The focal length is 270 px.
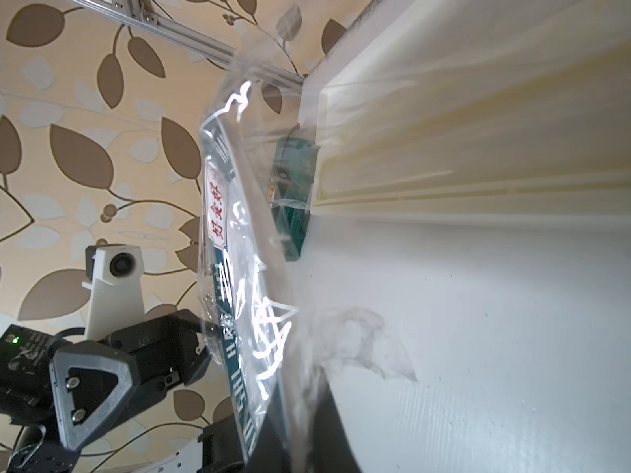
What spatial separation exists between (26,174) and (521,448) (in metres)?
0.90

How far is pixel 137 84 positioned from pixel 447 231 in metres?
0.76

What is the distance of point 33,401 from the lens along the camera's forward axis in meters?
0.23

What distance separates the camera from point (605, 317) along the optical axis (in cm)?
16.8

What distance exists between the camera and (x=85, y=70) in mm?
574

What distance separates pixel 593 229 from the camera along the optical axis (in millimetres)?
176

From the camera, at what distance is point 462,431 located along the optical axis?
0.23 metres

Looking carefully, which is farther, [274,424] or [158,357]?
[158,357]

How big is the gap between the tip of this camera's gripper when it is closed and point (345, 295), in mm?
300

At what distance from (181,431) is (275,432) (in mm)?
915

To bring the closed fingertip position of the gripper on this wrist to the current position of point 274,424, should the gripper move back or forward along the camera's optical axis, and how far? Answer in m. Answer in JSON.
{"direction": "back", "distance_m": 0.027}

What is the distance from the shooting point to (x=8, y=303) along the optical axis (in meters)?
0.55

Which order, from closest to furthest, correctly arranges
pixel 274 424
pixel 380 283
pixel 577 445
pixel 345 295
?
1. pixel 274 424
2. pixel 577 445
3. pixel 380 283
4. pixel 345 295

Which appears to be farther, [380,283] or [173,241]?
[173,241]

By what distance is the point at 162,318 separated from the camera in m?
0.27

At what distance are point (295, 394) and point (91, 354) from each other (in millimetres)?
200

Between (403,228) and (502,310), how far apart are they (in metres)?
0.12

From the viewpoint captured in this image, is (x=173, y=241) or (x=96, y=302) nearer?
(x=96, y=302)

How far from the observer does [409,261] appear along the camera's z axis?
297mm

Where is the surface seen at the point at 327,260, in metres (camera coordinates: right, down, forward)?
(0.019, 0.037, 0.445)

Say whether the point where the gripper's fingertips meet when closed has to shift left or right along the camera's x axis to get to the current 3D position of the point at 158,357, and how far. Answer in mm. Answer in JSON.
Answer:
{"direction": "left", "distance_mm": 148}

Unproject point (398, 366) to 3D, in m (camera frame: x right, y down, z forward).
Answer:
(0.088, 0.129, 0.293)

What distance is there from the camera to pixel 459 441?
0.23 m

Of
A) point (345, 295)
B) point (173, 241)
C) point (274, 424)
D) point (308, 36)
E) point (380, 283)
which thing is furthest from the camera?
point (173, 241)

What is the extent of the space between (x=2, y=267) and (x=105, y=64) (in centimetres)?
48.8

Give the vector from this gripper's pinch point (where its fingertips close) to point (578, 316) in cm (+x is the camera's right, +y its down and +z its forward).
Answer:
(16.9, -0.3, 8.2)

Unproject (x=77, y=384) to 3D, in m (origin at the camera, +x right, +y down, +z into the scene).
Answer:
(-0.182, 0.106, 0.191)
